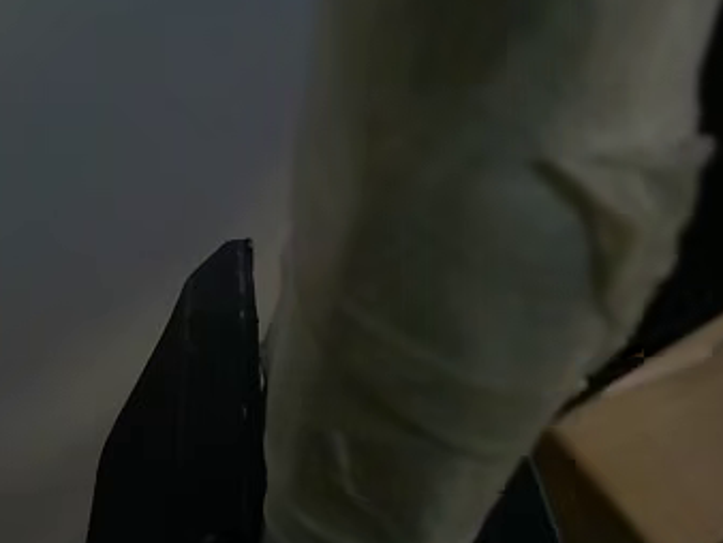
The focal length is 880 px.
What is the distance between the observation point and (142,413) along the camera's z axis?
74 millimetres

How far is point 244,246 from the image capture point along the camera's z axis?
9.3 centimetres

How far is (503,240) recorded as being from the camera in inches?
2.23

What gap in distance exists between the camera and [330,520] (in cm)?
6.3

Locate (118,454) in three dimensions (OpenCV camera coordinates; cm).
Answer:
(-2.0, 1.5, 7.1)

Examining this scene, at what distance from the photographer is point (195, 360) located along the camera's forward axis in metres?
0.078

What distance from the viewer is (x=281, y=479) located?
0.212 feet

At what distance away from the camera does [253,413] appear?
7.4cm

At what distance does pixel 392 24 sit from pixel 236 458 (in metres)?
0.037

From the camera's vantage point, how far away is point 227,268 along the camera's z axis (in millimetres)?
89

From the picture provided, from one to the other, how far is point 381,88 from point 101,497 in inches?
1.53

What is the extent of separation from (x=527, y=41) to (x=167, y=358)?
0.145ft

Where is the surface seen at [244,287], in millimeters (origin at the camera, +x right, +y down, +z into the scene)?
(-12, 2, 87)

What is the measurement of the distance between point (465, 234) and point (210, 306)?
35mm

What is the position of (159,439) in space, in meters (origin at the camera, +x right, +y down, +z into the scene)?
(-0.017, 0.014, 0.072)

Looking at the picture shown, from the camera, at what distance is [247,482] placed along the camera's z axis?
2.72 inches
